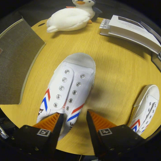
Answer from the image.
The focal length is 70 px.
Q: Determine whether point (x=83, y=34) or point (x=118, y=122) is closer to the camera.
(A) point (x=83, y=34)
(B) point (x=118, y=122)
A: (B) point (x=118, y=122)
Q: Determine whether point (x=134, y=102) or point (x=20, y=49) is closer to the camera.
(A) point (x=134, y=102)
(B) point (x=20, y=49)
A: (B) point (x=20, y=49)
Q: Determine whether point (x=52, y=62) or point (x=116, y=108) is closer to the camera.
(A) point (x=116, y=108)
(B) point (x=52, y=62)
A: (A) point (x=116, y=108)
